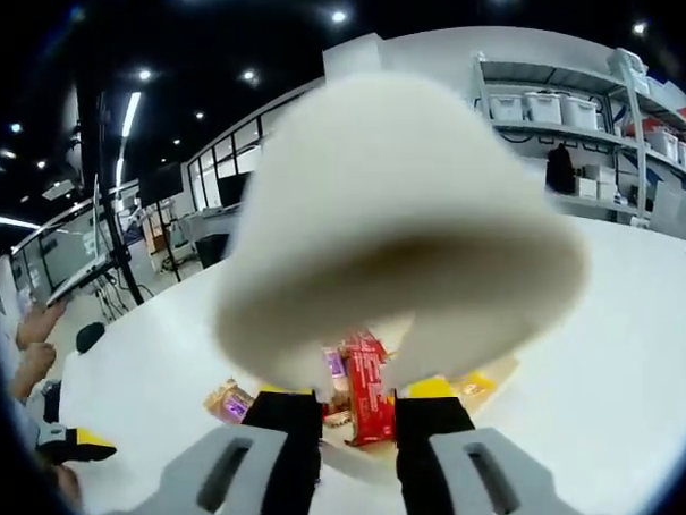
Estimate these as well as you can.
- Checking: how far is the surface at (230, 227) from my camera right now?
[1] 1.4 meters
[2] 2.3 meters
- 2
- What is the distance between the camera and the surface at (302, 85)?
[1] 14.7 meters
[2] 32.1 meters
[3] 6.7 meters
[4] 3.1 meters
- 4
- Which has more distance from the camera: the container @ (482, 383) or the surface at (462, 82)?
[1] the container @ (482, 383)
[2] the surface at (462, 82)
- 2
